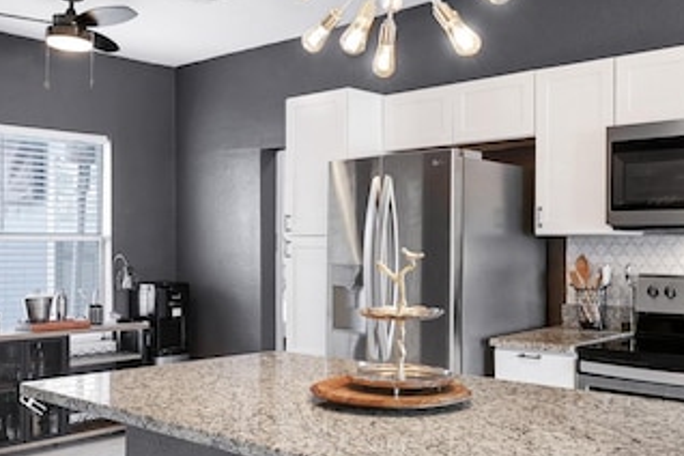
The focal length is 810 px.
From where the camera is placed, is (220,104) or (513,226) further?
(220,104)

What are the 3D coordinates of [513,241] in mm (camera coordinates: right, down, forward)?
(835, 70, 3957)

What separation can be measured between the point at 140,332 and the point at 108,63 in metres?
1.98

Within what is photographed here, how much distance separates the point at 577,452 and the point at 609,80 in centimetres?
247

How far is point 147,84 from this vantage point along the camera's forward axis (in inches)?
244

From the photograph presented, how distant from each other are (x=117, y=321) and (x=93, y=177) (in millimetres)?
1071

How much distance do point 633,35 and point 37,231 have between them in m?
4.00

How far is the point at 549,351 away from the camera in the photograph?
3407 millimetres

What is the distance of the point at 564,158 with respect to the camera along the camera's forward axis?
3.75m

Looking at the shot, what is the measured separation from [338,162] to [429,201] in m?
0.69

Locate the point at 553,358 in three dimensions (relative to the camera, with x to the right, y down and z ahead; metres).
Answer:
(0.89, 0.55, 3.41)

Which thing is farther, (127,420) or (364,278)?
(364,278)

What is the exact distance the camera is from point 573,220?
3.72 meters

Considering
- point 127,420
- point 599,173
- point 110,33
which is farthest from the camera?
point 110,33

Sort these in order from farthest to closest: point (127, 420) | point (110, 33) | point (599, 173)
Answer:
point (110, 33) > point (599, 173) > point (127, 420)

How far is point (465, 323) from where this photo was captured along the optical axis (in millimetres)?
3638

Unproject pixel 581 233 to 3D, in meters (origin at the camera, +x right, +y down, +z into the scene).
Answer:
(1.10, 0.03, 3.72)

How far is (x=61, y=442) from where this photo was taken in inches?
208

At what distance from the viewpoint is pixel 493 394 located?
2.10 meters

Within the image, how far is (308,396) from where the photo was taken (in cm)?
202

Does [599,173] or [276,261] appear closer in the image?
[599,173]

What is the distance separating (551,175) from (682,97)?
0.67m

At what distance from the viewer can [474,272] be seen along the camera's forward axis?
3.69 m
